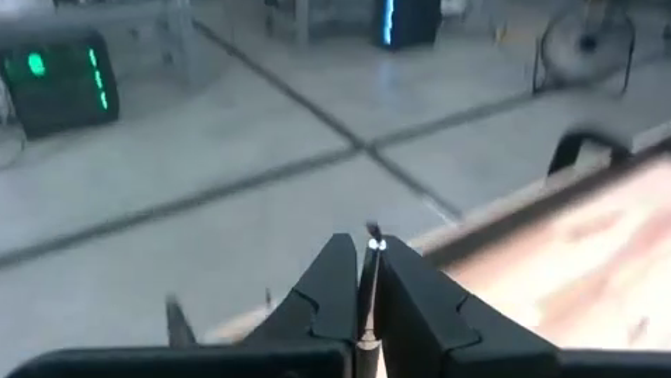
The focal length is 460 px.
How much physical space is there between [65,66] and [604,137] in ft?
8.10

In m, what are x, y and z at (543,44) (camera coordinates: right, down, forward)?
(1.365, -0.947, 2.939)

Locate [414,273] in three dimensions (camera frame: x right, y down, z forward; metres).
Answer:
(0.015, 0.015, 0.084)

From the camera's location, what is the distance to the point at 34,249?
1.72 metres

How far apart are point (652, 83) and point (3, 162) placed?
3.97 metres

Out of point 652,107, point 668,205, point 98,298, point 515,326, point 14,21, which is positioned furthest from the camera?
point 652,107

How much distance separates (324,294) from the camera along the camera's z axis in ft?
0.24

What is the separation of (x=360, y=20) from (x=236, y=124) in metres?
1.76

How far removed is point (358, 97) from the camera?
2.87m

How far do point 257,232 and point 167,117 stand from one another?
117.8 centimetres

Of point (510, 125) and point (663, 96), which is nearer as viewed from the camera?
point (510, 125)

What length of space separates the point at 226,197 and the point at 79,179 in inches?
28.24

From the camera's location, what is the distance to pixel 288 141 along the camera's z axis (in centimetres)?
239.6

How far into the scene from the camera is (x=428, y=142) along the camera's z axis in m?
2.43

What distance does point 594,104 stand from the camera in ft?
9.31

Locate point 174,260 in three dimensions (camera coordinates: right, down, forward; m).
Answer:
(-0.588, 0.261, 1.666)

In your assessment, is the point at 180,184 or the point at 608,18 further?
the point at 608,18

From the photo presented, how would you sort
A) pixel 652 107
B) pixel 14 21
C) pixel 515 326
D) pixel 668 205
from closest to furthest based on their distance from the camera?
pixel 515 326 < pixel 668 205 < pixel 14 21 < pixel 652 107

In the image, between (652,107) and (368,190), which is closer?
(368,190)

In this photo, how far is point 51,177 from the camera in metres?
2.09

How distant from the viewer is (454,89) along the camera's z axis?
3002mm

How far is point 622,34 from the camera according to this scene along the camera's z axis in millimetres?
2851

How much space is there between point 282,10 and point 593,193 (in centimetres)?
347.6
